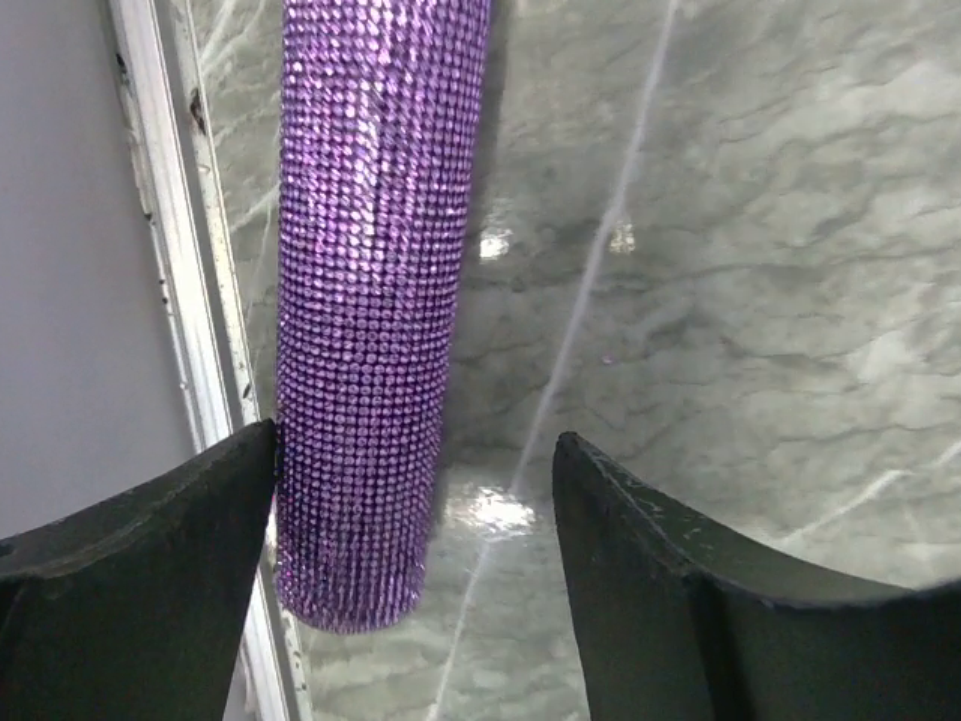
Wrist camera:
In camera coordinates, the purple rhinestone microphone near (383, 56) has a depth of 116 millimeters.
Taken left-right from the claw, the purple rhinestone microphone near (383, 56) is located 5 millimeters left.
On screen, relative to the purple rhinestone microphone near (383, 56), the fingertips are lower.
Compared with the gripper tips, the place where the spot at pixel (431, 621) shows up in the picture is lower.
